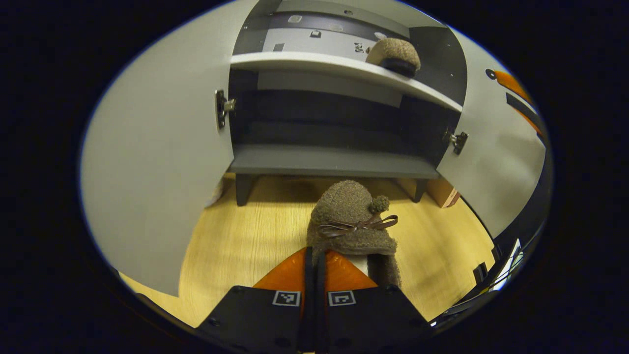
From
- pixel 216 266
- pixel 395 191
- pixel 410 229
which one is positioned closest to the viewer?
pixel 216 266

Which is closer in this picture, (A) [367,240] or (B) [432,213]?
(A) [367,240]

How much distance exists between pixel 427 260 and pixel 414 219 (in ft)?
0.600

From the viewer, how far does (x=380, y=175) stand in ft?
1.250

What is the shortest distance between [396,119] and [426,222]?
1.724 ft

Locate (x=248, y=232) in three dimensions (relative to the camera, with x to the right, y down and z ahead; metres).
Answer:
(-0.171, 0.159, 0.369)

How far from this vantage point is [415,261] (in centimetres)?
32.1

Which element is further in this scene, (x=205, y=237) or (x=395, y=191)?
(x=395, y=191)

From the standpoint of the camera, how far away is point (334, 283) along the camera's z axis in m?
0.075

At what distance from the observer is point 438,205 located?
0.545 meters

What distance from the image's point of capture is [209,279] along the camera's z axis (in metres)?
0.232

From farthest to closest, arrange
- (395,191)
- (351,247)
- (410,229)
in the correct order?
(395,191)
(410,229)
(351,247)

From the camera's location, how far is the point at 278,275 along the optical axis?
0.083 m

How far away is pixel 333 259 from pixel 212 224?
404 mm

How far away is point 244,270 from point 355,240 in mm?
308

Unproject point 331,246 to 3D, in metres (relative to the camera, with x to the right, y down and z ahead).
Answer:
(0.016, 0.067, 0.125)

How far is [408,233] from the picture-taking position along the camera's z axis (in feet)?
1.330

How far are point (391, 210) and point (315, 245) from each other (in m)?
0.439

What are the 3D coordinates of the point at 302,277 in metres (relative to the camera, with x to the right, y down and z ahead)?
(-0.007, 0.071, 0.082)

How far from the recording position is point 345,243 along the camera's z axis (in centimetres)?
12.2

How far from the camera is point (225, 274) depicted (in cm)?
26.0

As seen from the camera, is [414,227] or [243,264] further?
[414,227]

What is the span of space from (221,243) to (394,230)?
1.599 feet
